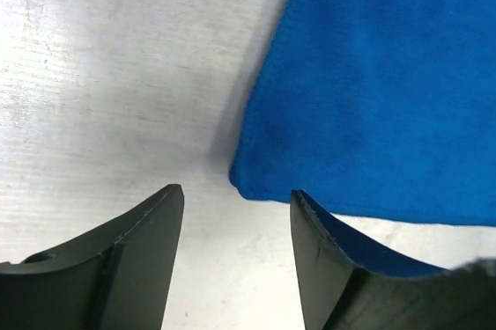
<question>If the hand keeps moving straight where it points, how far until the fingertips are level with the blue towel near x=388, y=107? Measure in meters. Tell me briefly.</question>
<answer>Approx. 0.058 metres.</answer>
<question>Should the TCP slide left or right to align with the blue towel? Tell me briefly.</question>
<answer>Hmm, right.</answer>
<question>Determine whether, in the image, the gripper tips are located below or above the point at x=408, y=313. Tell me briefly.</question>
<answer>In the image, the gripper tips are above the point at x=408, y=313.</answer>
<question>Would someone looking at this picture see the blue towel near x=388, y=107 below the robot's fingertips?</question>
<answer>No.</answer>
